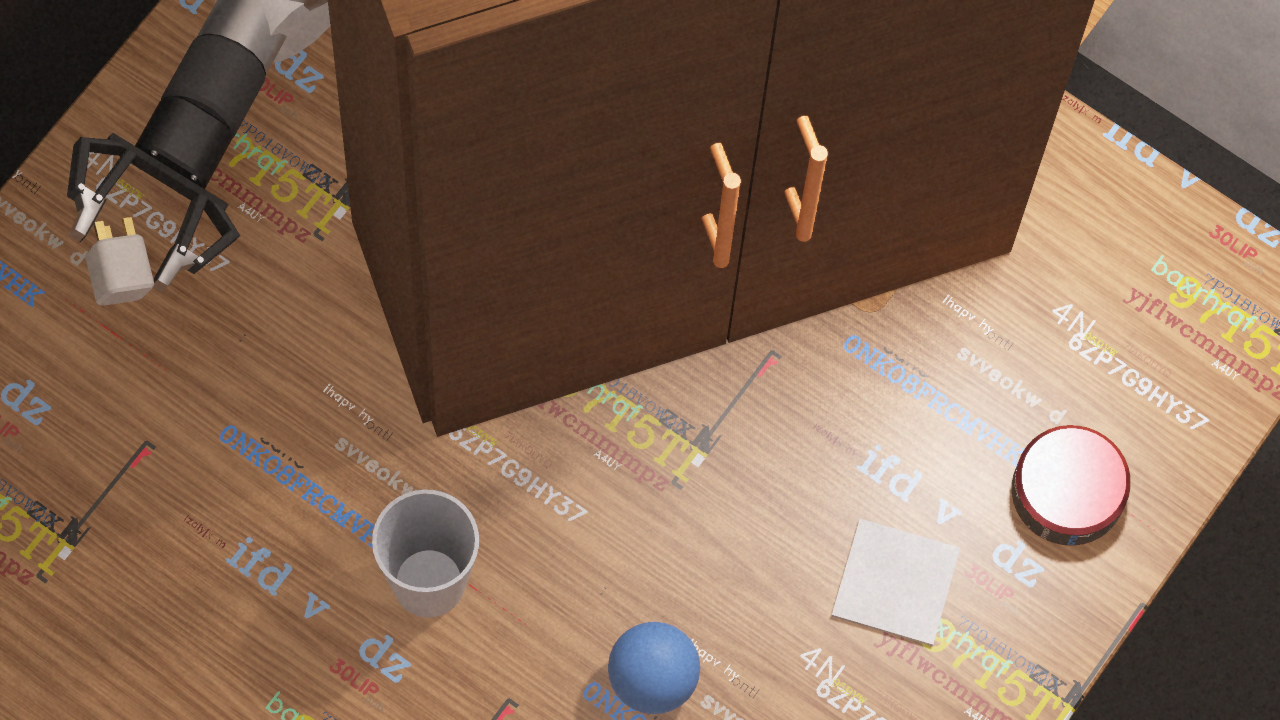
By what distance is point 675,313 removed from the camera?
9.174 ft

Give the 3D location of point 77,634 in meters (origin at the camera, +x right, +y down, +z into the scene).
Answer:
(-0.410, 0.200, 2.816)

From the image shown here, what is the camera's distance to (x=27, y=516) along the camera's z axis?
9.332 feet

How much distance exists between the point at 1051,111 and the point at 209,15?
2.125 ft

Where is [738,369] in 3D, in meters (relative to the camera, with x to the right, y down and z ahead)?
(0.074, 0.007, 2.899)

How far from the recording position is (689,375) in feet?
9.503

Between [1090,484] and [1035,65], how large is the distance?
15.52 inches

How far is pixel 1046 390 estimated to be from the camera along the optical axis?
2.901 metres

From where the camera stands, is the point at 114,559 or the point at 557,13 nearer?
the point at 557,13

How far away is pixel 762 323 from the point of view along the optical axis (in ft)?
9.469

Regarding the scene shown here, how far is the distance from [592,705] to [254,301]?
15.83 inches

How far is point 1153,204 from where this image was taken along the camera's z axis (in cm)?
295.4

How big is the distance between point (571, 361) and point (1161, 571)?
46.4 cm

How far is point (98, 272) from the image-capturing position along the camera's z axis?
2.788 meters

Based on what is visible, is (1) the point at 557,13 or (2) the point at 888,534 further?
(2) the point at 888,534

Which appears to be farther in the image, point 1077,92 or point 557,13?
point 1077,92

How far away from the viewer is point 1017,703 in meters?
2.819
